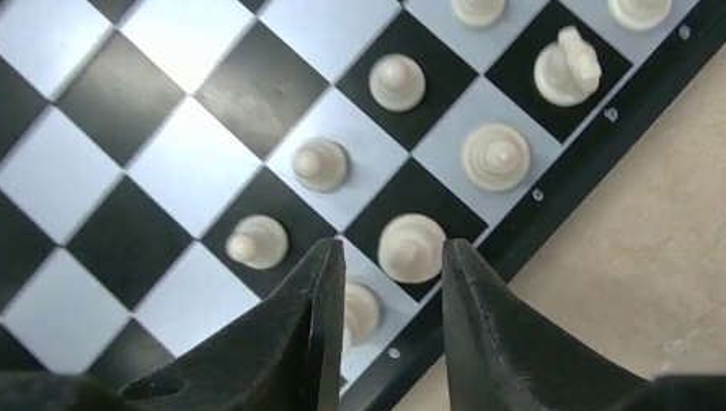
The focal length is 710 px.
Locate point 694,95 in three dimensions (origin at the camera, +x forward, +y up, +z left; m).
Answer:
(0.214, 0.034, -0.103)

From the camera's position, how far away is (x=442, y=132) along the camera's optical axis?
0.685ft

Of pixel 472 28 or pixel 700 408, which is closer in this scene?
pixel 700 408

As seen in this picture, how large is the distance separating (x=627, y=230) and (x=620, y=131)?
34mm

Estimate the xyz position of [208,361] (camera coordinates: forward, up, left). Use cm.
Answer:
(8.6, -1.8, 1.8)

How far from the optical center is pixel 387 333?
0.699 feet

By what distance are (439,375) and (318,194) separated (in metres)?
0.070

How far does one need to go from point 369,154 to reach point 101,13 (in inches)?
3.74

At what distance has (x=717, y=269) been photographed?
0.703 feet

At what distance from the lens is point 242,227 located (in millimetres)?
213

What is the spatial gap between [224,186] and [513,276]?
0.091m

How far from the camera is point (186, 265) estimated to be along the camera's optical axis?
22.1cm

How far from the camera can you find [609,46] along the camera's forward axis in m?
0.201

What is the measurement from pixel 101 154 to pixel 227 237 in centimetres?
4.8

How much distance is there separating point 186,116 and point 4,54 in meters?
0.064

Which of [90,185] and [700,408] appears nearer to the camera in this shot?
[700,408]

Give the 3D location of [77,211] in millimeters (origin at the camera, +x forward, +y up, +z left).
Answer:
(226, -2, 89)

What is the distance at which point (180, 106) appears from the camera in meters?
0.220

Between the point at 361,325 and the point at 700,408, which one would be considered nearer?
the point at 700,408

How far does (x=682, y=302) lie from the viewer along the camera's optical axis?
21.6 cm

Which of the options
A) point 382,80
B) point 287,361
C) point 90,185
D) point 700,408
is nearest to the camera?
point 700,408

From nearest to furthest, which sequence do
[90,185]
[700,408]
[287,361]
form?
[700,408] < [287,361] < [90,185]

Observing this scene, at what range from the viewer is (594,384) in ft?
0.243
